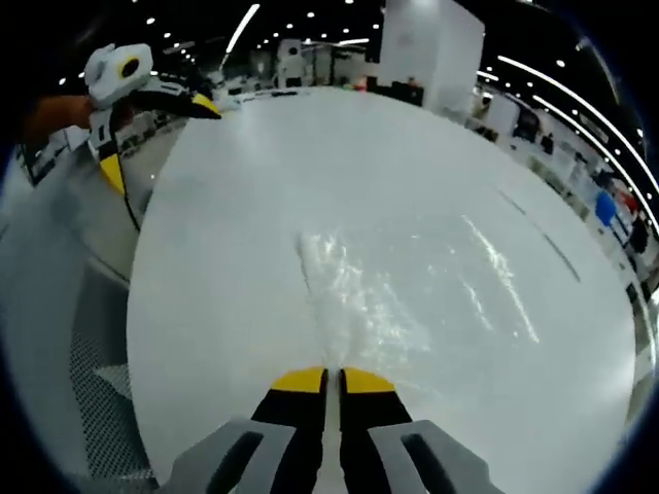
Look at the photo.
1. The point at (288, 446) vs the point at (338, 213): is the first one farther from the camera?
no
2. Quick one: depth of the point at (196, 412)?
roughly 3.9 in
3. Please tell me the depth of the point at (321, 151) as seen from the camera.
roughly 15.8 in
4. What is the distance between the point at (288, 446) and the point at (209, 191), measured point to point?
roughly 13.7 in
